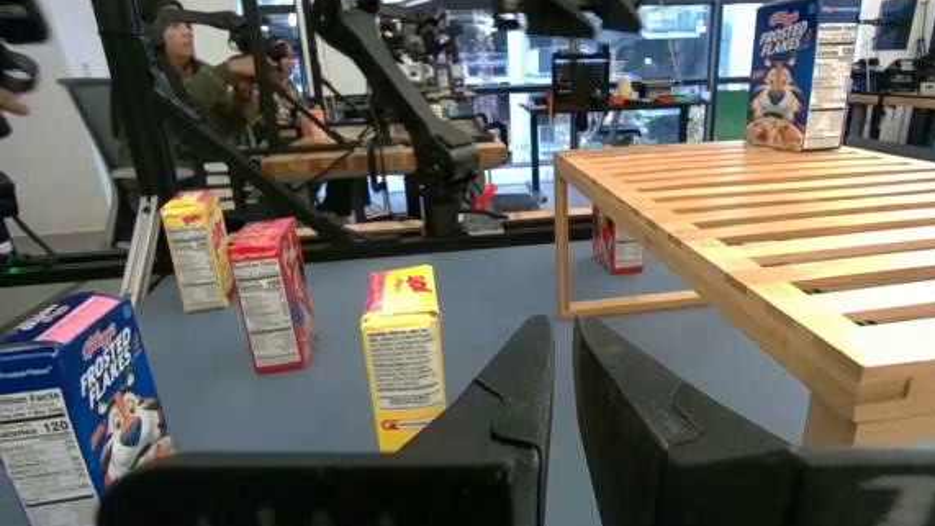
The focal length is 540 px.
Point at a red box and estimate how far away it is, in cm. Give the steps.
Pixel: (274, 299)
Edges: (258, 222), (288, 370)
Span in pixels = sqrt((288 - 258)^2 + (370 - 222)^2) = 151 px
Physical span ≈ 13.2 cm
Depth = focal length * physical span / span in pixels = 540 * 13.2 / 151 = 47.2 cm
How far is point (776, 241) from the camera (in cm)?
24.2
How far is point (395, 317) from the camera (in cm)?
28.6
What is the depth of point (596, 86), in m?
3.70
